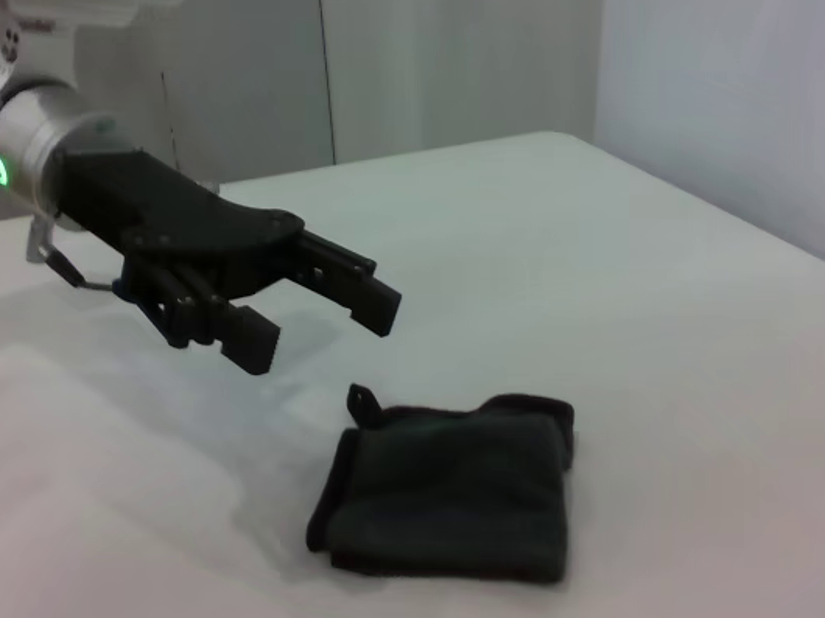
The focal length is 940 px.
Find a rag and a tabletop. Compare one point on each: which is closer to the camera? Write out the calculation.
Rag: pixel (449, 506), depth ≈ 39.8 cm
Tabletop: pixel (690, 338), depth ≈ 54.2 cm
Comparison: 39.8 < 54.2
Closer: rag
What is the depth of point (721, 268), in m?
0.621
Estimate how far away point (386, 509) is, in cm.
39.4
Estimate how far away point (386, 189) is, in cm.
76.9
